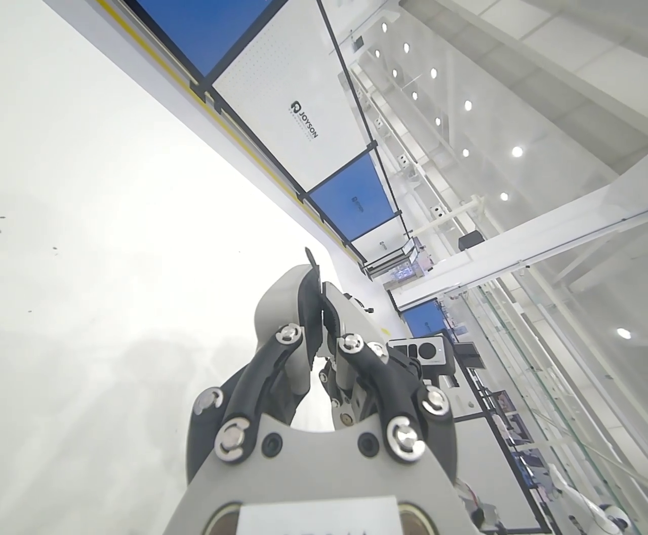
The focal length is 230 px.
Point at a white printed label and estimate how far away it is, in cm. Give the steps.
Location: (358, 515)
Endpoints: (239, 515), (399, 515)
Span in the image = 399 - 239 = 160 px
True span ≈ 3.3 cm
Distance = focal length · true span / span in the image = 230 · 3.3 / 160 = 4.7 cm
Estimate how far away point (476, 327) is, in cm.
421.8
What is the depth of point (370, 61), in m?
4.652
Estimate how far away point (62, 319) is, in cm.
15.3
